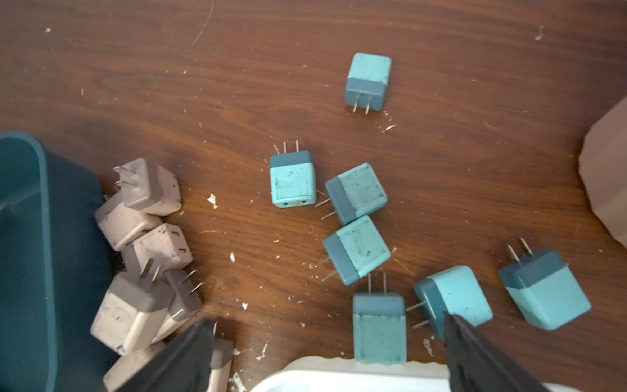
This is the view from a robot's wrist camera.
how much further is the spot at pixel [135, 68] than the spot at pixel [368, 309] from the cam
(in cm) 12.1 cm.
how much further is the spot at pixel [29, 100] than the spot at pixel [481, 377] from the cam
(in cm) 25.9 cm.
how much further is the spot at pixel [324, 12] than the spot at pixel [278, 272] from the cam
(in cm) 6.8 cm.
Camera-to-spot at pixel [190, 167] range (cm)? 27.2 cm.
How far is the spot at pixel [135, 68] from the spot at pixel [481, 377] (cm)? 42.7 cm.
